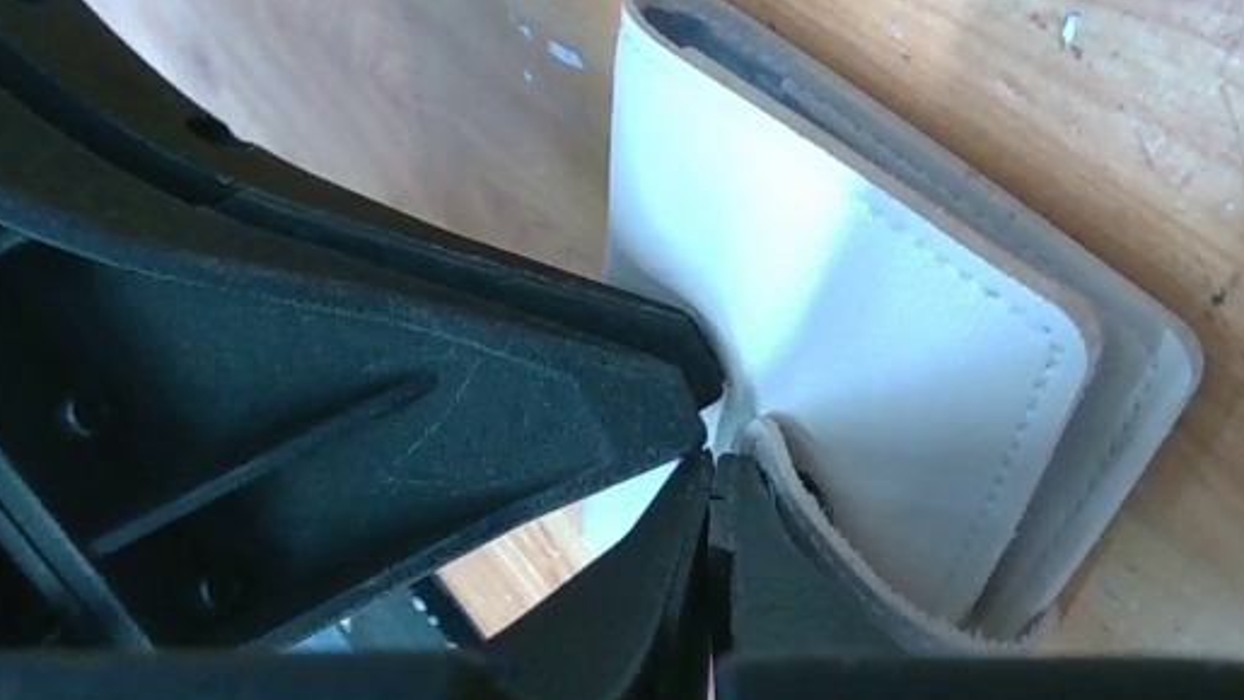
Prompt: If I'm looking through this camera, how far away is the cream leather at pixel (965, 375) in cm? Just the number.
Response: 10.8

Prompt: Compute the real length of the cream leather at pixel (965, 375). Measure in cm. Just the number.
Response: 7.7

